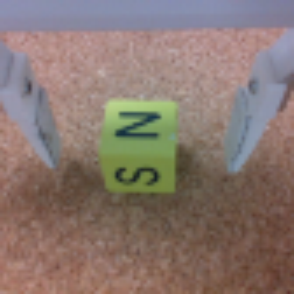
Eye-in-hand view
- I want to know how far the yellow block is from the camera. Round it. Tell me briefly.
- 16 cm.
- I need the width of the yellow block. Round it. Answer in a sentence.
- It measures about 3 cm.
